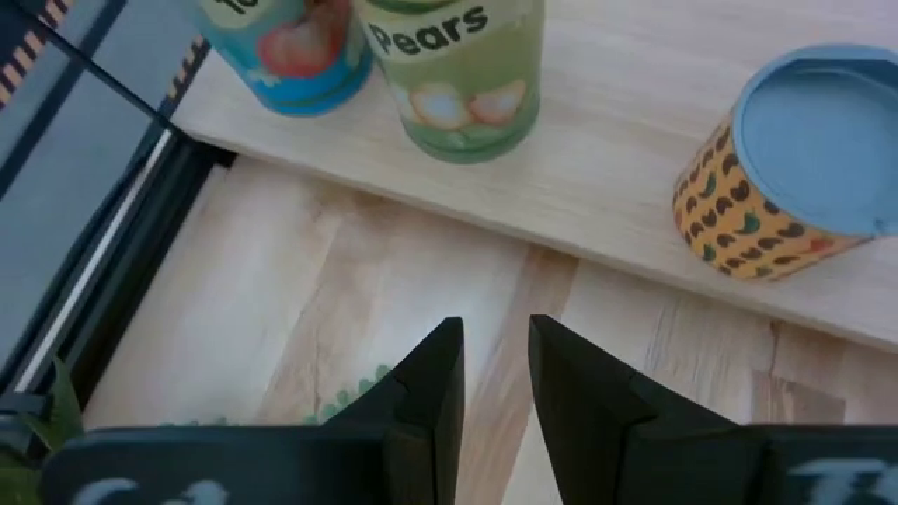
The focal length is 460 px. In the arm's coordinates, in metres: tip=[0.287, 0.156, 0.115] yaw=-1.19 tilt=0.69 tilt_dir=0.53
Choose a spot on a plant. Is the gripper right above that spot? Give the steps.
Plant: at (63, 406)
Where the gripper would land: (505, 377)
Gap right in the picture ≈ -0.165 m
Gap up in the picture ≈ -0.015 m
Picture right, in the arm's axes = (cos(yaw), sin(yaw)) = (cos(-1.19), sin(-1.19)) = (0.372, -0.928)
Picture up, in the arm's axes = (-sin(yaw), cos(yaw)) = (0.928, 0.372)
Move = gap right · picture right + gap up · picture up = -0.165 · (0.372, -0.928) + (-0.015) · (0.928, 0.372) = (-0.075, 0.148) m
Goal = tip + move = (0.287, 0.156) + (-0.075, 0.148) = (0.212, 0.304) m
Length of the move = √((-0.075)² + 0.148²) = 0.166 m
Lined up (within 0.02 m)? 0.166 ≥ 0.02, so no
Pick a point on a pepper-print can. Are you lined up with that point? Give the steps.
Pepper-print can: at (787, 188)
Where the gripper would land: (505, 377)
Gap right in the picture ≈ 0.089 m
Gap up in the picture ≈ 0.046 m
Picture right, in the arm's axes = (cos(yaw), sin(yaw)) = (cos(-1.19), sin(-1.19)) = (0.372, -0.928)
Picture up, in the arm's axes = (-sin(yaw), cos(yaw)) = (0.928, 0.372)
Move = gap right · picture right + gap up · picture up = 0.089 · (0.372, -0.928) + 0.046 · (0.928, 0.372) = (0.076, -0.065) m
Goal = tip + move = (0.287, 0.156) + (0.076, -0.065) = (0.363, 0.091) m
Length of the move = √(0.076² + (-0.065)²) = 0.100 m
Lined up (within 0.02 m)? 0.100 ≥ 0.02, so no
